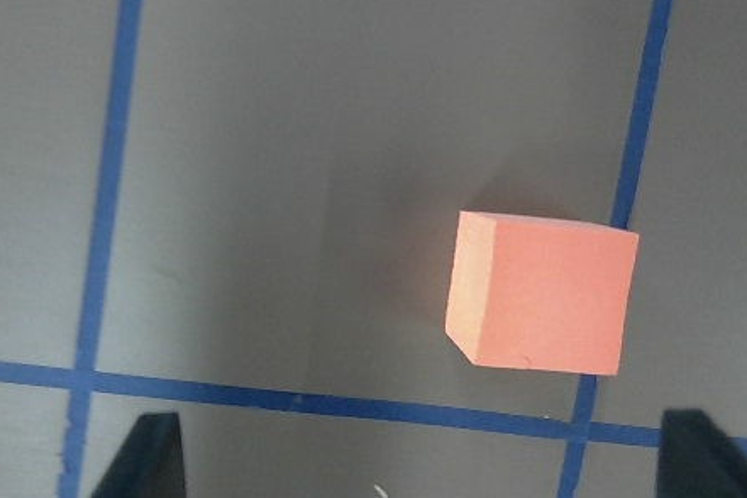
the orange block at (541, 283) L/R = Right.
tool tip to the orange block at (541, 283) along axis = 16.8 centimetres.
